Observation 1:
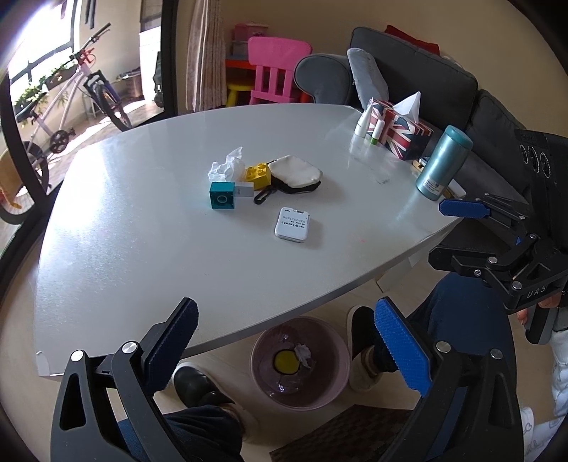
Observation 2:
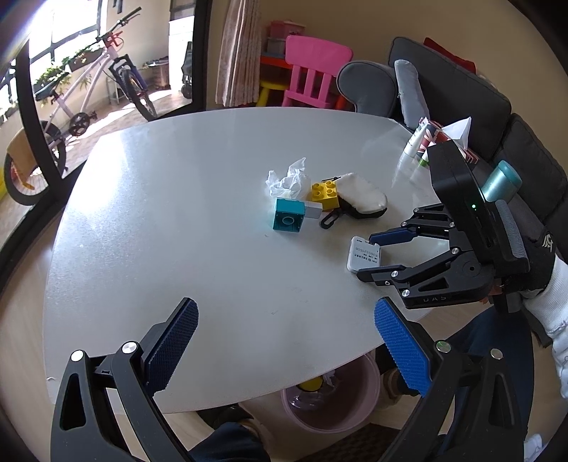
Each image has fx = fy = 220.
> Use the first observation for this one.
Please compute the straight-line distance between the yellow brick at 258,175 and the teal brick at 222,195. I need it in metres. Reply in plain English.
0.060 m
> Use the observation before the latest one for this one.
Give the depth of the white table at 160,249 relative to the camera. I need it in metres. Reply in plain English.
It's 0.232 m away.
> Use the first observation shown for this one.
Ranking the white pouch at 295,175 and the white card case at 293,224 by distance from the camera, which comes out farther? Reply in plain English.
It would be the white pouch.
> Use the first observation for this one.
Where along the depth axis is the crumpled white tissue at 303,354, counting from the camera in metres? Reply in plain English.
The camera is 0.553 m from the crumpled white tissue at 303,354.
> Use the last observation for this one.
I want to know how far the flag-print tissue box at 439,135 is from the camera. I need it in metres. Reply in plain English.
It's about 0.386 m away.
